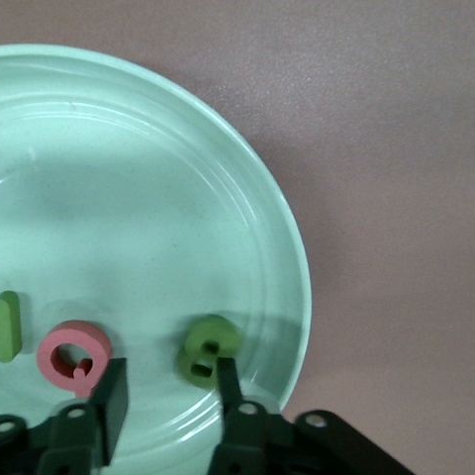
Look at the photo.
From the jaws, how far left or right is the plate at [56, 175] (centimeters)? left: 4.6 centimeters
